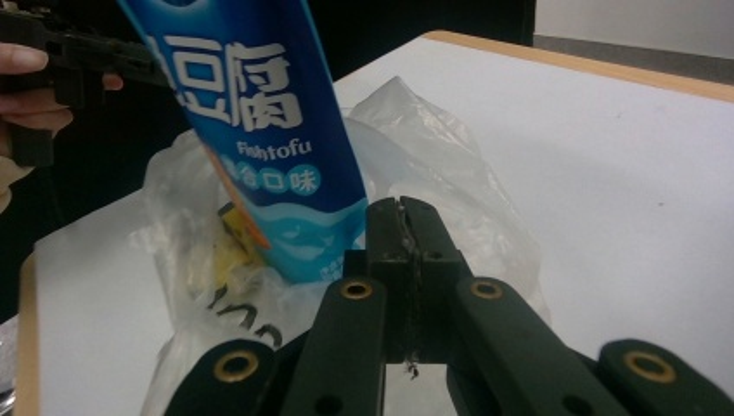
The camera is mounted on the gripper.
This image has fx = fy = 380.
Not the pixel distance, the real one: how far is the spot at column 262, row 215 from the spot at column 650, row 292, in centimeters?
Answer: approximately 21.1 cm
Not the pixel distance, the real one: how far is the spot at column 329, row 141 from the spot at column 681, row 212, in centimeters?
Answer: approximately 22.3 cm
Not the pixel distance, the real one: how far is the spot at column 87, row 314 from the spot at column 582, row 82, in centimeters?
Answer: approximately 46.2 cm
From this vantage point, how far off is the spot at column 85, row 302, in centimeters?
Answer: approximately 28.9 cm
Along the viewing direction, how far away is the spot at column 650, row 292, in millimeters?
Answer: approximately 200 mm
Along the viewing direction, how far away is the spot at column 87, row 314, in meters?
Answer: approximately 0.280 m
